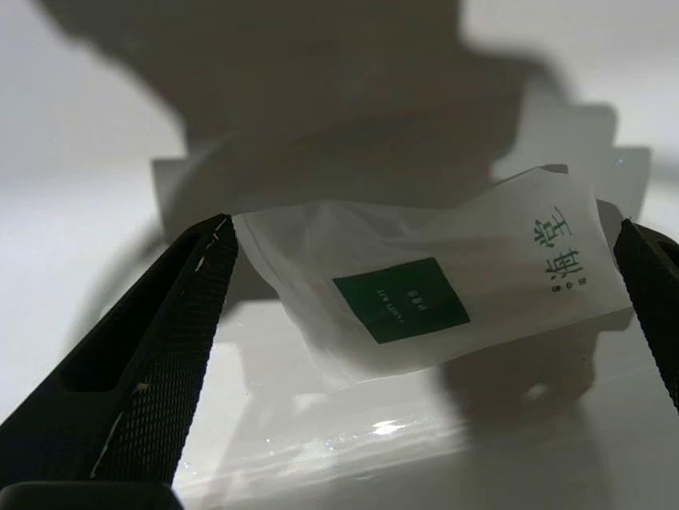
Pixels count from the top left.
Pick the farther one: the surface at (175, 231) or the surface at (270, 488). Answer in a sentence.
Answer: In this photo, of the surface at (175, 231) and the surface at (270, 488), the more distant one is the surface at (270, 488).
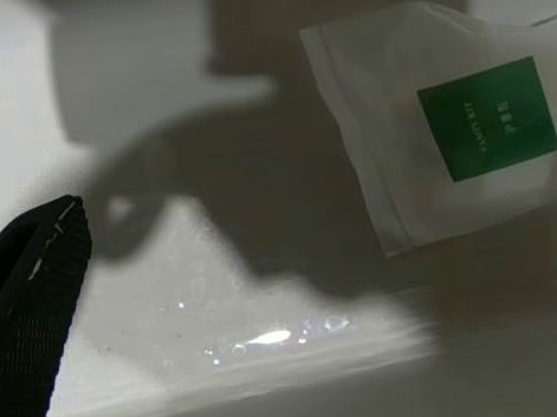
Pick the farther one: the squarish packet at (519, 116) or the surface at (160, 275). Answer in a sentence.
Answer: In this photo, of the squarish packet at (519, 116) and the surface at (160, 275), the more distant one is the surface at (160, 275).
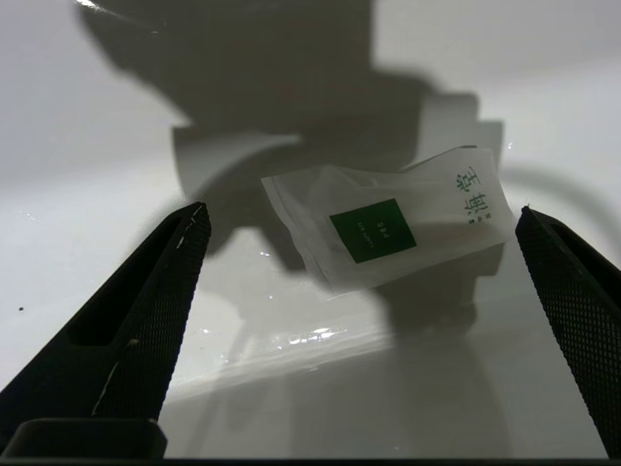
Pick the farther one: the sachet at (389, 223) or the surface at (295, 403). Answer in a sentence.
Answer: In this photo, of the sachet at (389, 223) and the surface at (295, 403), the more distant one is the surface at (295, 403).
